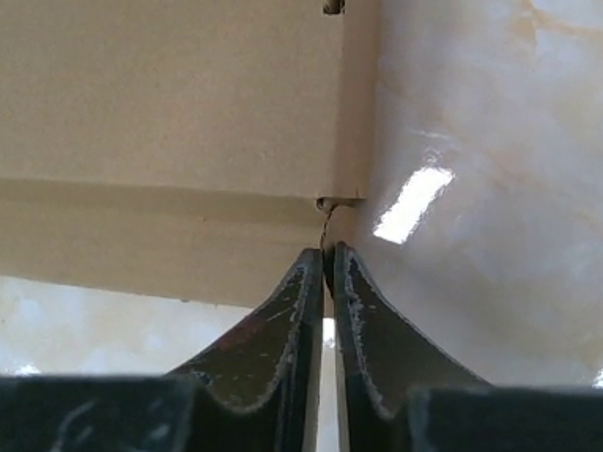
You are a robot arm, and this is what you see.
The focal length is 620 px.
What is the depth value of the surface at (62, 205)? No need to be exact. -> 175 mm
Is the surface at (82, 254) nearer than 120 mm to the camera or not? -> no
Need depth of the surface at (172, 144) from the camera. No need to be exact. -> 152 mm
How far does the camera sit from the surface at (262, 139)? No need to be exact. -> 145 mm
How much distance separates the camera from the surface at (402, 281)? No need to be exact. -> 159 mm
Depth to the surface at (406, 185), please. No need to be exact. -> 158 mm
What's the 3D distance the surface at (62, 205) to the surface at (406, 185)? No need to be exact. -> 95 mm
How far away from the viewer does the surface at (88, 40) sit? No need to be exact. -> 157 mm
